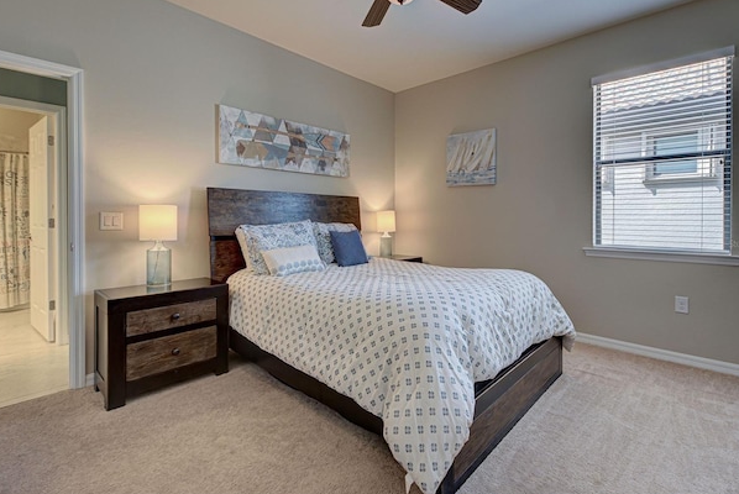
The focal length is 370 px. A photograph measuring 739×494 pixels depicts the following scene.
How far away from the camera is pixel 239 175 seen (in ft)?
10.9

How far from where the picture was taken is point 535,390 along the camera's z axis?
2245 millimetres

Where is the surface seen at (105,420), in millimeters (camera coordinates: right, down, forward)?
(-1466, 965, 2107)

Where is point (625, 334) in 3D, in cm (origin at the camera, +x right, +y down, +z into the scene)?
(218, 74, 312)

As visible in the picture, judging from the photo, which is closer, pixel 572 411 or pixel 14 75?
pixel 572 411

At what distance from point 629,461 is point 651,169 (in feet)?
7.63

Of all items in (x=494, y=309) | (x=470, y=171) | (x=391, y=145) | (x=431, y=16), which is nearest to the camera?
(x=494, y=309)

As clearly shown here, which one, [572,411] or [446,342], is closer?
[446,342]

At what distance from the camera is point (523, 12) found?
114 inches

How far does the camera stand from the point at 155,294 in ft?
7.75

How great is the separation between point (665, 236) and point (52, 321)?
537 cm

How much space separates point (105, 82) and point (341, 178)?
223 cm

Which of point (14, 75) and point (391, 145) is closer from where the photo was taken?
point (14, 75)

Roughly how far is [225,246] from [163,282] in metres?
0.60

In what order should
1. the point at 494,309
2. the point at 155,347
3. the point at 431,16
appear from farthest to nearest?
the point at 431,16
the point at 155,347
the point at 494,309

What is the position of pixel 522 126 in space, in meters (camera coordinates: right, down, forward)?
(1.52, -1.20, 3.64)

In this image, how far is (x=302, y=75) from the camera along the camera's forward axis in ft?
12.3

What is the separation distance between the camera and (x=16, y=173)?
4.50m

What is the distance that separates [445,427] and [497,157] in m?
3.11

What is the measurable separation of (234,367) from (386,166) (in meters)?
2.97

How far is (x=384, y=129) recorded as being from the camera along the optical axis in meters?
4.68

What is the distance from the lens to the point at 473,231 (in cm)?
408

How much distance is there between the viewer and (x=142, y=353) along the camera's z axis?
2.32 meters
